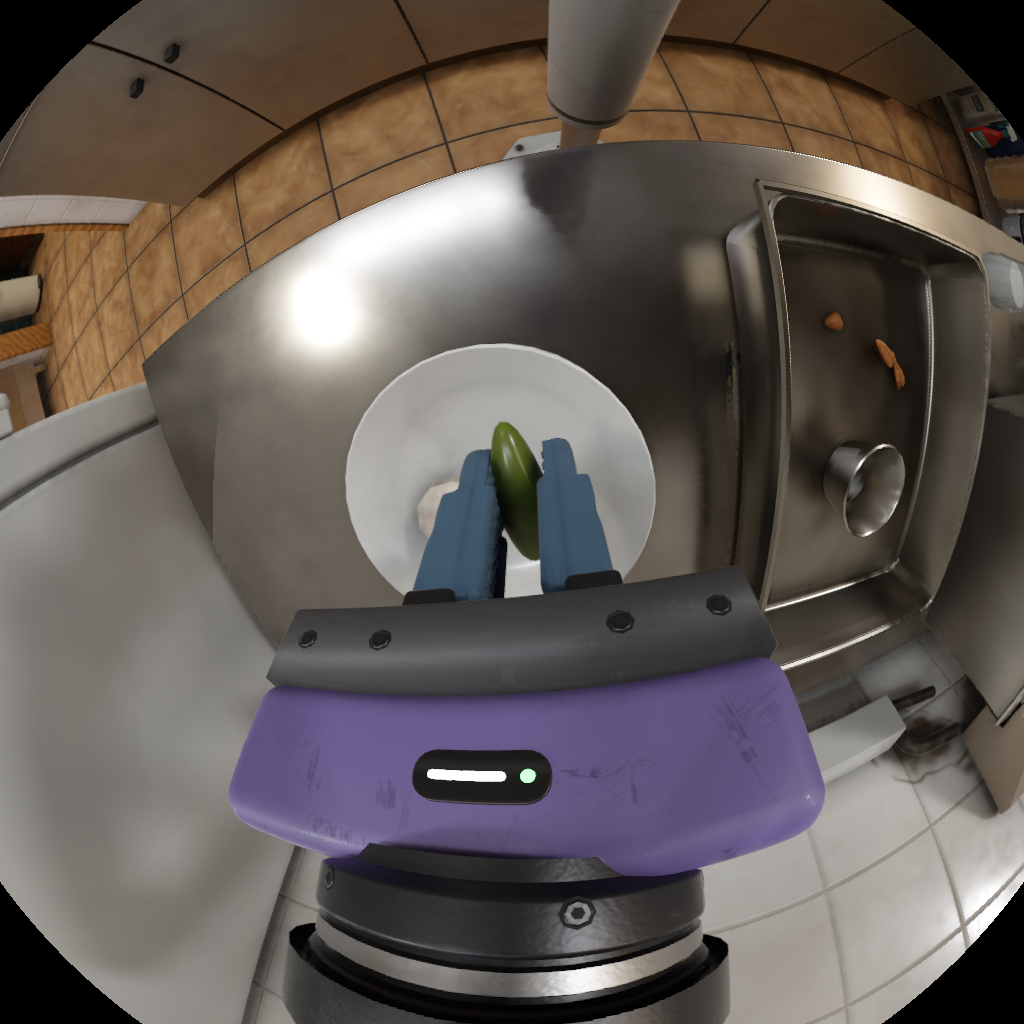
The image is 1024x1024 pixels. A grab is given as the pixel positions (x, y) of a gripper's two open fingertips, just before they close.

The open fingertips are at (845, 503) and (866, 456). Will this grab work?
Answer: No

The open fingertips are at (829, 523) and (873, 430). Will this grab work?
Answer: Yes

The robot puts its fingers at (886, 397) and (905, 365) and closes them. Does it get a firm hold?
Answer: Yes

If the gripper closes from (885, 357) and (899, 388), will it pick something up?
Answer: No

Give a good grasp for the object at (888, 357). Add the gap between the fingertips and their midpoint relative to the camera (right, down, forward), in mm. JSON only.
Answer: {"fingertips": [[876, 375], [892, 346]], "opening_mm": 35, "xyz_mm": [308, -125, 188]}

